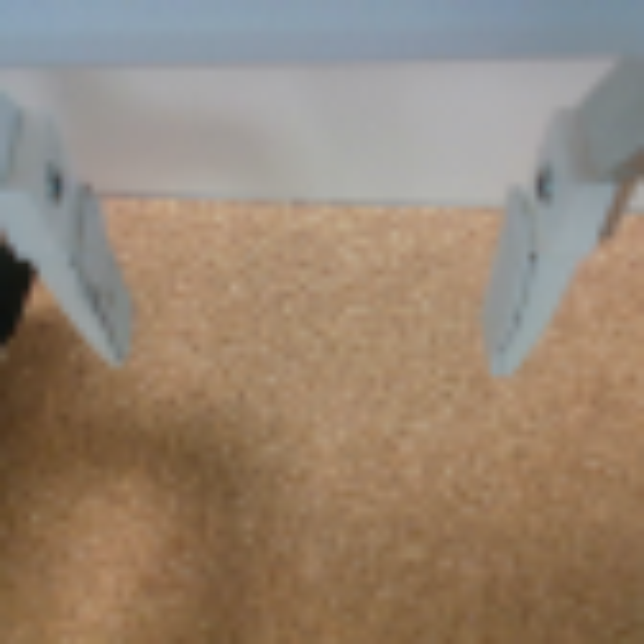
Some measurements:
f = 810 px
Operator: How far off is the surface at x=65, y=456 from whoever took this picture?
[A] 56 cm [B] 20 cm [C] 34 cm
Robot: [C]
Operator: Is the surface at x=164, y=479 more than 67 cm from where the picture was taken?
[A] Yes [B] No
Robot: [B]
Operator: How much distance lies between the surface at x=11, y=448 and the surface at x=471, y=494, point to point?
[A] 19 cm [B] 6 cm [C] 11 cm
Robot: [A]
Operator: Estimate the camera's range to the surface at x=34, y=417.
[A] 35 cm [B] 21 cm
Robot: [A]
Operator: What distance separates the surface at x=471, y=494 from the camera?
[A] 65 cm [B] 16 cm [C] 32 cm [D] 132 cm
Robot: [C]
Operator: Check: the surface at x=433, y=302 nearer than 18 cm to camera?
[A] Yes [B] No
Robot: [B]
Operator: What distance separates the surface at x=34, y=417 from the surface at x=433, y=302?
[A] 10 cm [B] 18 cm
Robot: [B]
Operator: Is the surface at x=287, y=187 more in the foreground than the surface at x=11, y=448?
[A] No [B] Yes
Robot: [A]
